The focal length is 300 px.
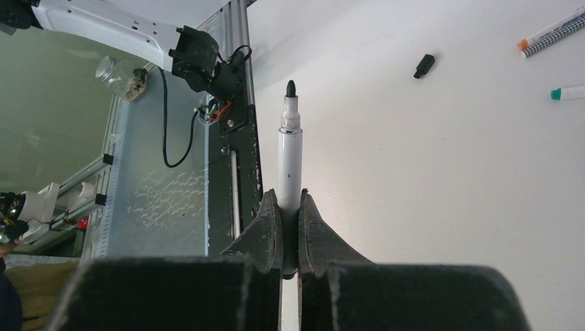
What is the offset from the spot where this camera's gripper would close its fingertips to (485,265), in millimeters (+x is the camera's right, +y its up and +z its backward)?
(193, -83, -147)

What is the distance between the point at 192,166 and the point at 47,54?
4.213 ft

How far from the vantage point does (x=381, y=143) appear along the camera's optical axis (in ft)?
1.323

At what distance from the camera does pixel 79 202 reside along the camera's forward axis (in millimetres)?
831

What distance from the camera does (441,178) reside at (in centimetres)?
34.6

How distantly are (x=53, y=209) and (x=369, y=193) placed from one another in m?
0.966

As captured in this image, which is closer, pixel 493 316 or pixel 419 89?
pixel 493 316

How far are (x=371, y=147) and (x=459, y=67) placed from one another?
0.150m

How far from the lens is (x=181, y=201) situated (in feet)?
1.950

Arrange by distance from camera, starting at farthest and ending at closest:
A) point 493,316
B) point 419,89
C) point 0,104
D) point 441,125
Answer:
point 0,104 > point 419,89 > point 441,125 > point 493,316

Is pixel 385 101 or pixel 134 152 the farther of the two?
pixel 134 152

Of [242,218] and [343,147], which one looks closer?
[343,147]

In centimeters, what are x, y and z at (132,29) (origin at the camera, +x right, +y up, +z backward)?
(-25.7, 21.4, -46.6)

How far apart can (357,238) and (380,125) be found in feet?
0.519

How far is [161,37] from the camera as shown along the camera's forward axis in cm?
48.3

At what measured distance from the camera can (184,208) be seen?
582 millimetres

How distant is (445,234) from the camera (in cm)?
32.4

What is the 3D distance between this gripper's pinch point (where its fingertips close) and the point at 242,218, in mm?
361

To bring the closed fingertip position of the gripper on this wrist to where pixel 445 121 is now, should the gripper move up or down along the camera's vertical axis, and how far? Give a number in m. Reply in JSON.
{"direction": "up", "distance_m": 0.071}

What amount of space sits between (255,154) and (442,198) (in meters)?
0.309

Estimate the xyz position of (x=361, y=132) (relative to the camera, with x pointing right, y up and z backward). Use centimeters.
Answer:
(9.5, 4.7, -42.5)

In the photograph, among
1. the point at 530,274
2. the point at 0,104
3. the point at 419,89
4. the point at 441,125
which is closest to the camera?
the point at 530,274

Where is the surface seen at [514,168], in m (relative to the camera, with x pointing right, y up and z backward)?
(0.231, -0.003, -0.309)

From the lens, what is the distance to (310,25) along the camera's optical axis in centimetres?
56.6

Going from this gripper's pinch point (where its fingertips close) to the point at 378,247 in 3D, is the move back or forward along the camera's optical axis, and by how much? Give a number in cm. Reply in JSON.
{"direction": "forward", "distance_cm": 21.0}

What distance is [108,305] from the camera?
3.1 cm

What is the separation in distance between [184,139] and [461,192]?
0.554 meters
